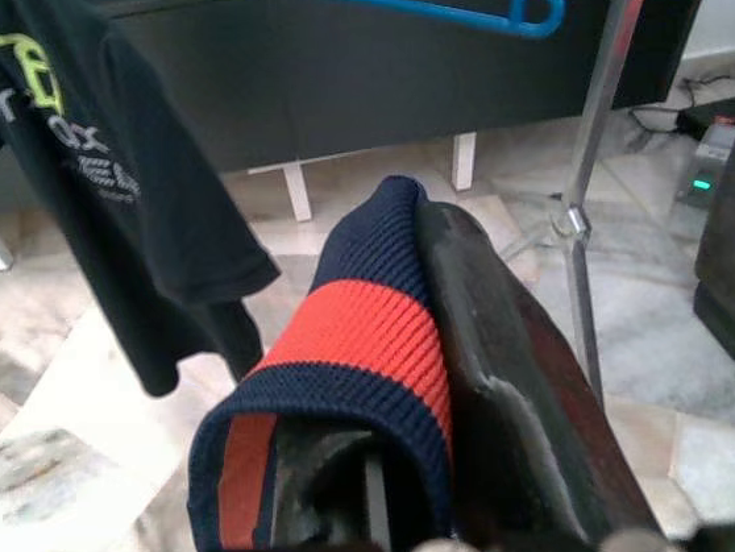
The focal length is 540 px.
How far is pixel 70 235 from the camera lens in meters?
0.55

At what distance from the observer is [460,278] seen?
0.07 meters

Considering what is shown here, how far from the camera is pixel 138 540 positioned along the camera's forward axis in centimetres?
79.8

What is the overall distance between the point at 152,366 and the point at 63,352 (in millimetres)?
464

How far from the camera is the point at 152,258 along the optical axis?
420 millimetres

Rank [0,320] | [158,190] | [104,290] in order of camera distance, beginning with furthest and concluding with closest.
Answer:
[0,320] > [104,290] > [158,190]

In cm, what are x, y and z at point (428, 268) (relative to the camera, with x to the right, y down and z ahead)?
(0.8, -0.1, 7.1)

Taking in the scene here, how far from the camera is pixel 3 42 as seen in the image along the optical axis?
0.40 meters

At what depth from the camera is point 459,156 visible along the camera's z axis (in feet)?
4.03

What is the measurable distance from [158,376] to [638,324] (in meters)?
0.83

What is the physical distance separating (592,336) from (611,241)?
454mm

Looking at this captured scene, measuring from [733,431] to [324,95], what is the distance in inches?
34.47

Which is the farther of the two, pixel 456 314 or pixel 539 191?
pixel 539 191

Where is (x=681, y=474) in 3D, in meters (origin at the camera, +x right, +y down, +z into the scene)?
(0.465, 0.295, 0.803)

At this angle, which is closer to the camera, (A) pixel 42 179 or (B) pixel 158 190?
(B) pixel 158 190

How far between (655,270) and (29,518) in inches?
47.72

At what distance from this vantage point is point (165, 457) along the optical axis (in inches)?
34.84

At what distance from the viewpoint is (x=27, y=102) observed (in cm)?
44.9

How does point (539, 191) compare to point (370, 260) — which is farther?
point (539, 191)

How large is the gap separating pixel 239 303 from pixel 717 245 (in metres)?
0.79

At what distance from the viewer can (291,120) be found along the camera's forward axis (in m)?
1.01

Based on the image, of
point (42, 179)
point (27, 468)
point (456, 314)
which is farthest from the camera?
point (27, 468)

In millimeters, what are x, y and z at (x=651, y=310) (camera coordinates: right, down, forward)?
(535, 64, 1016)
